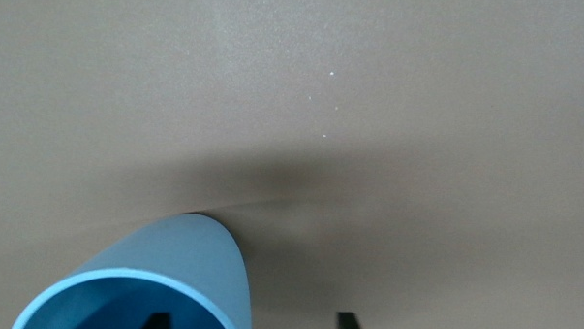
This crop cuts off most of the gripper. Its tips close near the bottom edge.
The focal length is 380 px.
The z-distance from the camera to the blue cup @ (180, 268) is 13 cm.
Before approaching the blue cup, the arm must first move 2 cm to the left and 4 cm up.
